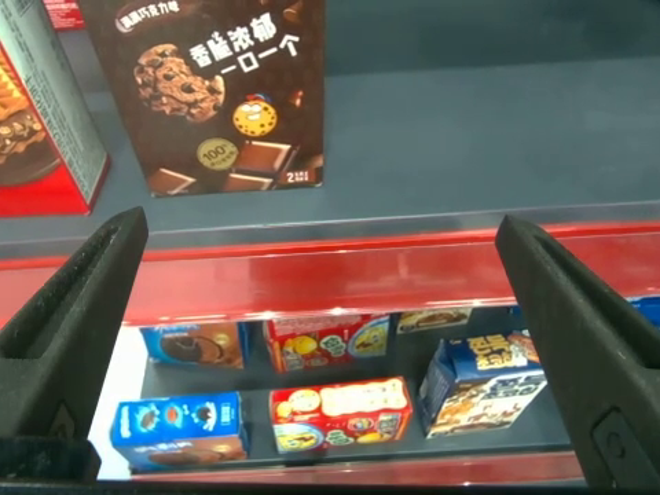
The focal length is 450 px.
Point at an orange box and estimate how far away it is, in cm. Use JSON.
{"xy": [338, 414], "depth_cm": 44.8}
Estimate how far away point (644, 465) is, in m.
0.073
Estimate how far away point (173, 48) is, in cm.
17.0
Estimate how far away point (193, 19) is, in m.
0.162
